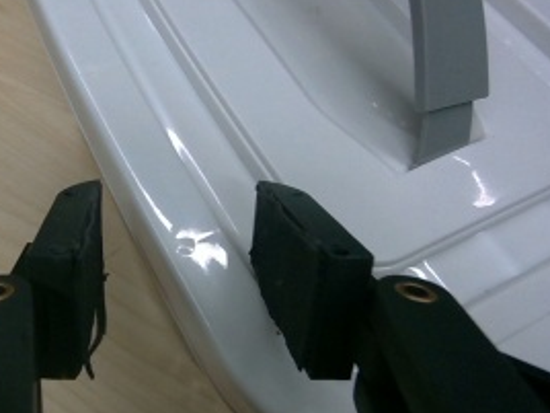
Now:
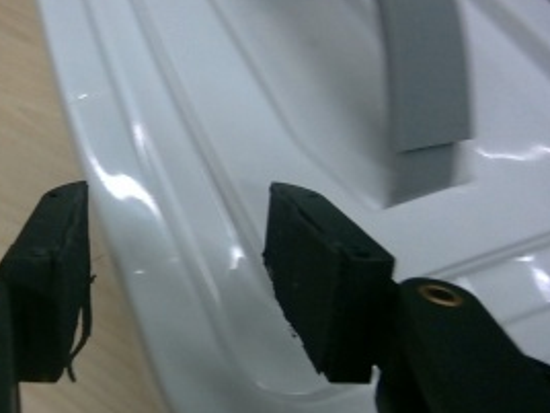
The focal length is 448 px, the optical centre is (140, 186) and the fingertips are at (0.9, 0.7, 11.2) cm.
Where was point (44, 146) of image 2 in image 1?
[15, 121]
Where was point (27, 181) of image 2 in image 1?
out of view
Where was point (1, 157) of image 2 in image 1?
out of view
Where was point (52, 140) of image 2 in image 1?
[23, 115]
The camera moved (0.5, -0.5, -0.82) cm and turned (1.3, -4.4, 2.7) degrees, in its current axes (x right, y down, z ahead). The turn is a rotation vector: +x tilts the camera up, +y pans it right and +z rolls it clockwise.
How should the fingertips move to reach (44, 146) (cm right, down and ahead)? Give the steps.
In image 1: (15, 121)
Lens distortion: small
With the camera's turn undone = (15, 121) rotated by (-1.3, 4.4, -2.7) degrees = (49, 137)
Shift in y = 137 - 146 = -9 px, too small to triangulate
Depth ≈ 29.5 cm
Right of the camera = (x - centre x) · depth / focal length = (44 - 140) · 29.5 / 448 = -6.3 cm
Down from the camera = (y - centre y) · depth / focal length = (146 - 186) · 29.5 / 448 = -2.6 cm
From the fingertips = (right, down, depth) - fingertips = (-6.3, -2.6, 29.5) - (0.9, 0.7, 11.2) = (-7.2, -3.3, 18.3) cm
Is that point where the fingertips would close? no
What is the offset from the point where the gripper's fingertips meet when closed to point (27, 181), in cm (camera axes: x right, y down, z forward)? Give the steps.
In image 1: out of view, so can't triangulate
Depth ≈ 28.2 cm
Right of the camera = (x - centre x) · depth / focal length = (27 - 140) · 28.2 / 448 = -7.1 cm
Down from the camera = (y - centre y) · depth / focal length = (181 - 186) · 28.2 / 448 = -0.3 cm
From the fingertips = (right, down, depth) - fingertips = (-7.1, -0.3, 28.2) - (0.9, 0.7, 11.2) = (-8.0, -1.0, 17.0) cm
Is that point where the fingertips would close? no
